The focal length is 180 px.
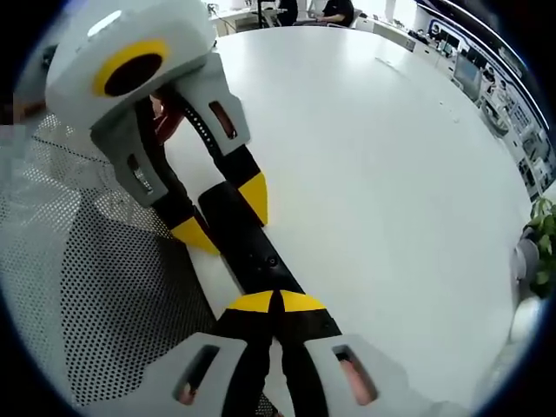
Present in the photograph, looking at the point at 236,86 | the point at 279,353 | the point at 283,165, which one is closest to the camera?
the point at 279,353

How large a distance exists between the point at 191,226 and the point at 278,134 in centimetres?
14.3

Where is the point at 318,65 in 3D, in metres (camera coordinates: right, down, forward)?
(0.089, -0.306, 0.295)

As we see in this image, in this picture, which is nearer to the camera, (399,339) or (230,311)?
(230,311)

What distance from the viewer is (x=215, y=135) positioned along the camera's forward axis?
0.109m

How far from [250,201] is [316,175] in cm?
7.6

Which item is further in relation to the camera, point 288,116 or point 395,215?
point 288,116

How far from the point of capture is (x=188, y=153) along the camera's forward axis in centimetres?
21.7

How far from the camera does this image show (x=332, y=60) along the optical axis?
0.315m

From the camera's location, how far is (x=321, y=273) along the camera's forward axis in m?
0.147

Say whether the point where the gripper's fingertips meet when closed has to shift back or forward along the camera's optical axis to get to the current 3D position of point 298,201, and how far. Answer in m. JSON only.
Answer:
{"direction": "forward", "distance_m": 0.044}

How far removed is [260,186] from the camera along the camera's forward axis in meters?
0.144

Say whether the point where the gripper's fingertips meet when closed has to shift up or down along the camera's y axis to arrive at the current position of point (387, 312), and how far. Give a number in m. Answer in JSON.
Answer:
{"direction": "down", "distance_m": 0.040}

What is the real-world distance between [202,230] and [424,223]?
226 millimetres

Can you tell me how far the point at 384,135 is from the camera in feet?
0.672

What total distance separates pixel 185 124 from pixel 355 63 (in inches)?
16.29

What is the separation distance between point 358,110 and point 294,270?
9.37 inches

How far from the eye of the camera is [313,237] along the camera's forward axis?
15.9cm

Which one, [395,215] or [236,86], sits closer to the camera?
[395,215]

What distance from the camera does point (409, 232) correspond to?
6.00 inches

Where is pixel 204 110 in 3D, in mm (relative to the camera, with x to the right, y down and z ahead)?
(-45, -61, 96)

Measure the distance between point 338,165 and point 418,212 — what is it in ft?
0.353

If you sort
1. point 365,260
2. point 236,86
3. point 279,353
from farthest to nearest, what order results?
point 236,86 → point 365,260 → point 279,353

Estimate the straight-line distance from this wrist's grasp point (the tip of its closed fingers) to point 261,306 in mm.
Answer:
45

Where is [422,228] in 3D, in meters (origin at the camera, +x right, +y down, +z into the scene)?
(0.159, 0.021, 0.153)

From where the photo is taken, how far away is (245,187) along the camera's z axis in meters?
0.140

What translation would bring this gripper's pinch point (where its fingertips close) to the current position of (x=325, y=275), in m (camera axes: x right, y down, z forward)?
(0.030, 0.002, 0.018)
